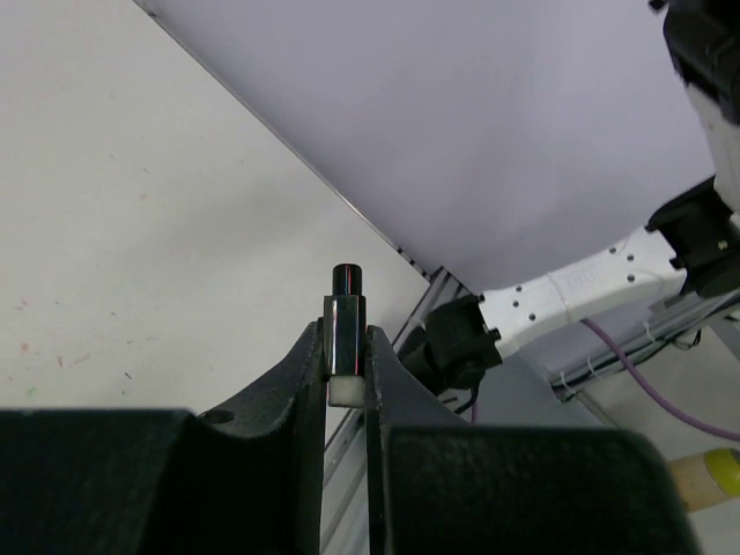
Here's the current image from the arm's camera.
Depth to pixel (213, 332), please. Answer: 469 mm
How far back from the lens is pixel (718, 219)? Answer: 413 mm
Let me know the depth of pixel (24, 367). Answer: 350 mm
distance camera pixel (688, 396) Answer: 769 mm
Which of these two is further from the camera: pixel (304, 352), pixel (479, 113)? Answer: pixel (479, 113)
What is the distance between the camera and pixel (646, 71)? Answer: 580 mm
